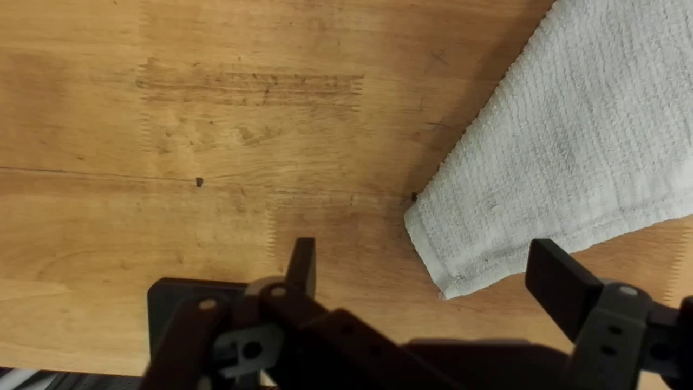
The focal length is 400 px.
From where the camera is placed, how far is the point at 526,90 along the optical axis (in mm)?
224

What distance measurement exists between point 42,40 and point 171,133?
0.09m

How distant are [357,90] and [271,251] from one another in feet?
0.39

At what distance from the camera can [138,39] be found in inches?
9.27

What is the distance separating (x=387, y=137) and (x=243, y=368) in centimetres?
16.6

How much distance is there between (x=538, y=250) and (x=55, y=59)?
28.3 cm

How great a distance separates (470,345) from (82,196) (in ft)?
0.86

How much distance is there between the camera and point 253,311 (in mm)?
112

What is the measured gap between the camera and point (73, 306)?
27.7cm

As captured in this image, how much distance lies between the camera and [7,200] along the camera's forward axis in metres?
0.26

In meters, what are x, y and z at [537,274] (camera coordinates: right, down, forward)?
(0.073, 0.030, 0.153)

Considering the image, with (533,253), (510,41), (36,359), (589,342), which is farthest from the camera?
(36,359)

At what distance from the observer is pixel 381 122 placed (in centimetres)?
24.3

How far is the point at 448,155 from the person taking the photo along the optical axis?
24.0cm

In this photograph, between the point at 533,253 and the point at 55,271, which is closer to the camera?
the point at 533,253

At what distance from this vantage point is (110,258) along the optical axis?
0.27 m

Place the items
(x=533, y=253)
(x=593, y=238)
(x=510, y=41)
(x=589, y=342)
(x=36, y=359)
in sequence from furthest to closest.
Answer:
(x=36, y=359) > (x=593, y=238) > (x=510, y=41) > (x=533, y=253) > (x=589, y=342)

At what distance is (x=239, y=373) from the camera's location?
0.374 feet

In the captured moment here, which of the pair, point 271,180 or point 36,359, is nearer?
point 271,180

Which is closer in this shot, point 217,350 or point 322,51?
point 217,350

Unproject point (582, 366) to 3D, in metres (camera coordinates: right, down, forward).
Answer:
(0.046, 0.033, 0.077)

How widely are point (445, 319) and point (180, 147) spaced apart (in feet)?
0.68

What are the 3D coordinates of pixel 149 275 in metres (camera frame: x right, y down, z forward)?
(-0.136, 0.054, 0.271)
